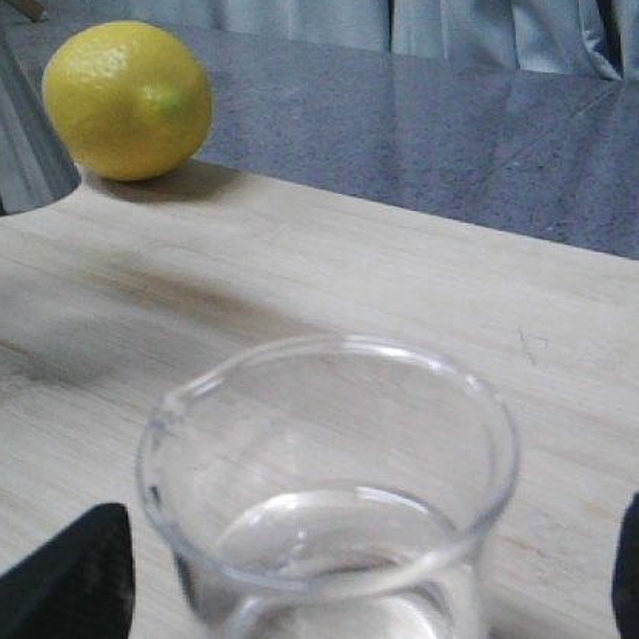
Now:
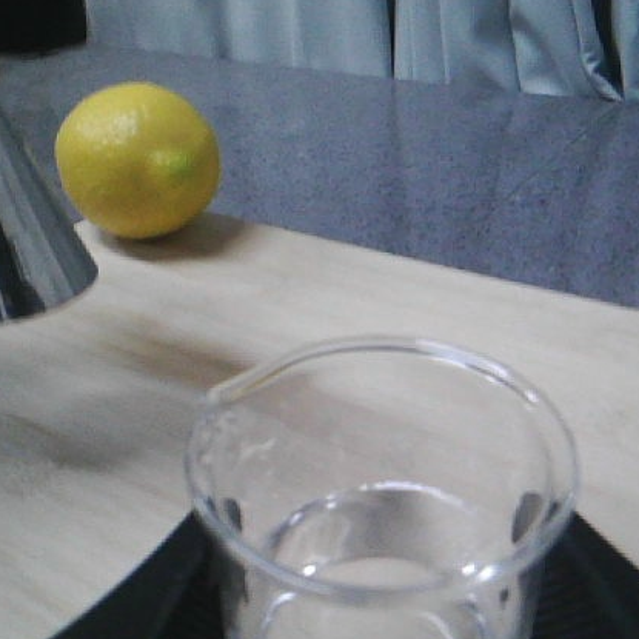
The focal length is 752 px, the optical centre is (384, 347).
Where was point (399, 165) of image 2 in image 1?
[396, 131]
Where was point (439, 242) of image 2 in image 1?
[435, 201]
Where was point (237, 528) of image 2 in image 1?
moved
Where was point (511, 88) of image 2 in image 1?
[510, 65]
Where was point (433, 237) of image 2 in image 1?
[429, 196]
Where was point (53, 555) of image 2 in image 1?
[22, 464]
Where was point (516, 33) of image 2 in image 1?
[516, 10]
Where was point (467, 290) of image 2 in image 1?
[464, 237]
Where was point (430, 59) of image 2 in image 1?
[429, 35]
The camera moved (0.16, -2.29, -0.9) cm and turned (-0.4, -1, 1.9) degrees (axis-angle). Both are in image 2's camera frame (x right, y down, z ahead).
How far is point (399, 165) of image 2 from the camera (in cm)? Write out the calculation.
In image 1: (396, 131)
Lens distortion: small
With the camera's turn undone = (396, 131) rotated by (0.4, 1, -1.9) degrees = (402, 125)
Shift in y = 125 − 165 = -40 px
Pixels from centre = 125 − 347 = -222 px
Depth = (focal length × move down − pixels from centre × move ahead) / shift = (752 × (-2.29) − (-222) × (-0.9)) / (-40) = (-1722.08 − 199.8) / (-40) = -1921.88 / (-40) = 48.0 cm
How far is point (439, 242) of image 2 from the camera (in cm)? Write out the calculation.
In image 1: (435, 201)
Lens distortion: small
With the camera's turn undone = (435, 201) rotated by (0.4, 1, -1.9) degrees = (443, 194)
Shift in y = 194 − 242 = -48 px
Pixels from centre = 194 − 347 = -153 px
Depth = (focal length × move down − pixels from centre × move ahead) / shift = (752 × (-2.29) − (-153) × (-0.9)) / (-48) = (-1722.08 − 137.7) / (-48) = -1859.78 / (-48) = 38.7 cm
